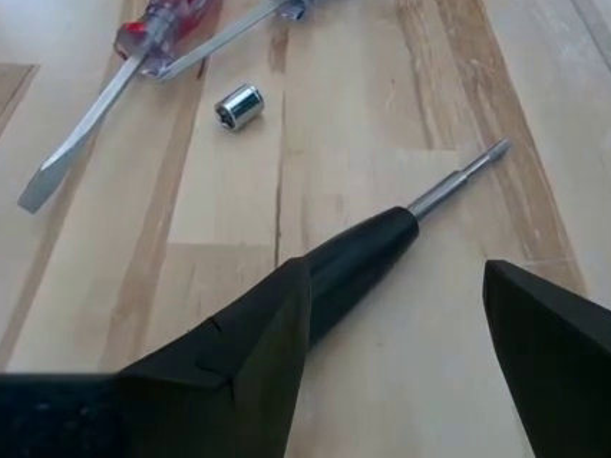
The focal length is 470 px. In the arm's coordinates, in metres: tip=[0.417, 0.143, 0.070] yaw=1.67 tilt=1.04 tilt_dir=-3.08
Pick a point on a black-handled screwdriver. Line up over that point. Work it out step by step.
Black-handled screwdriver: at (357, 264)
Spot straight below the gripper: (372, 383)
Error right in the image ≈ -0.006 m
Error up in the image ≈ 0.036 m
Image right, in the arm's axes = (cos(yaw), sin(yaw)) = (cos(1.67), sin(1.67)) = (-0.099, 0.995)
Image up, in the arm's axes = (-sin(yaw), cos(yaw)) = (-0.995, -0.099)
Move = error right × image right + error up × image up = -0.006 × (-0.099, 0.995) + 0.036 × (-0.995, -0.099) = (-0.035, -0.010) m
Goal = tip + move = (0.417, 0.143) + (-0.035, -0.010) = (0.382, 0.133) m
Distance to move = √((-0.035)² + (-0.010)²) = 0.036 m
Lined up to begin with (within 0.02 m)? 0.036 ≥ 0.02, so no
